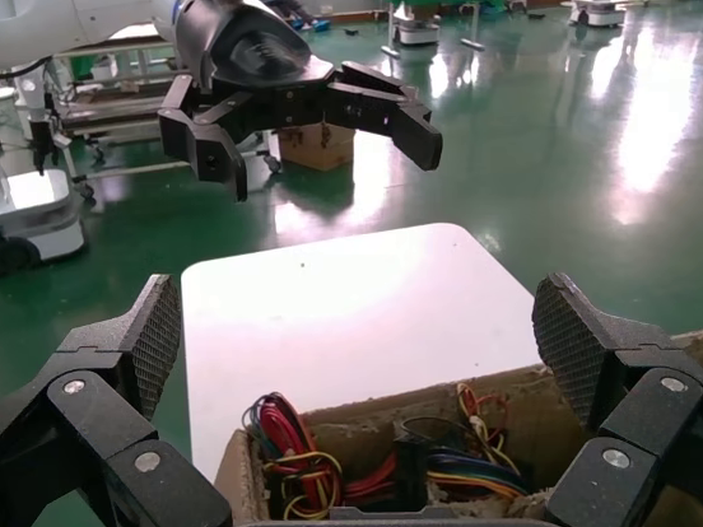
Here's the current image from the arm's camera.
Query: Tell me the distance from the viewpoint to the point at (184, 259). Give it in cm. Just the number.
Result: 200.2
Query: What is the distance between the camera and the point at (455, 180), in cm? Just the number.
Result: 249.4
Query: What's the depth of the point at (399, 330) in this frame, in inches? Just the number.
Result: 32.4
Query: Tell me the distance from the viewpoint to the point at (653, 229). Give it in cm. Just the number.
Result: 209.0
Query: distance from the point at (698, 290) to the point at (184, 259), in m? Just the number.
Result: 1.708
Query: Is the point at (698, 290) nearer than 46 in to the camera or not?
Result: No.
